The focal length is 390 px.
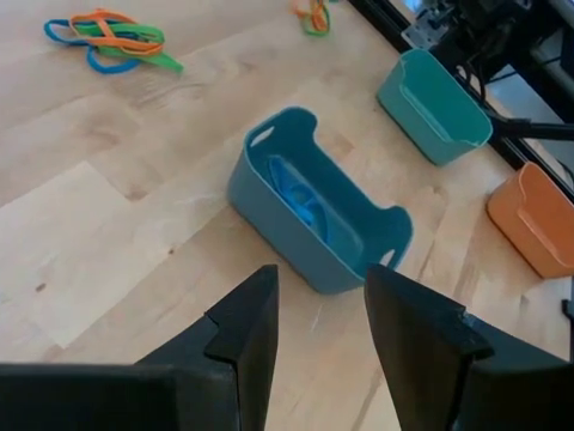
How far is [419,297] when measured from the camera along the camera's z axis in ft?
0.269

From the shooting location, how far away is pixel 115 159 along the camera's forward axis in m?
0.295

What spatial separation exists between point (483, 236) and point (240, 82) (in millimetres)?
362

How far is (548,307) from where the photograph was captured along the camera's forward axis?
504mm

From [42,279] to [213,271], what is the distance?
0.364 feet

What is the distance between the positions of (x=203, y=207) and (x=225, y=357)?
26.4 cm

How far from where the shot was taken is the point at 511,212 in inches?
19.99

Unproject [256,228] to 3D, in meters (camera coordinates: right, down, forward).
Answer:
(-0.026, 0.010, 0.323)

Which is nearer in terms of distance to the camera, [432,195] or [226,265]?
[226,265]

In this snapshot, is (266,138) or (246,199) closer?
(246,199)

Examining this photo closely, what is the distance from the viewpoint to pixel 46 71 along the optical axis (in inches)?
11.80

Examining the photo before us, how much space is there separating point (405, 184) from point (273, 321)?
1.345 ft

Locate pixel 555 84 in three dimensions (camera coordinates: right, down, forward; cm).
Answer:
(59.6, -29.1, 85.9)

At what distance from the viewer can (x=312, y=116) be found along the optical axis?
0.345 meters

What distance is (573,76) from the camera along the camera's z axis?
0.845 metres

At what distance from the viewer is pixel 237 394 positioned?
6.0cm

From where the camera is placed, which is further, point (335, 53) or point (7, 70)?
point (335, 53)

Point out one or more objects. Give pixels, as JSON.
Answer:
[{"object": "blue basket", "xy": [316, 222]}]
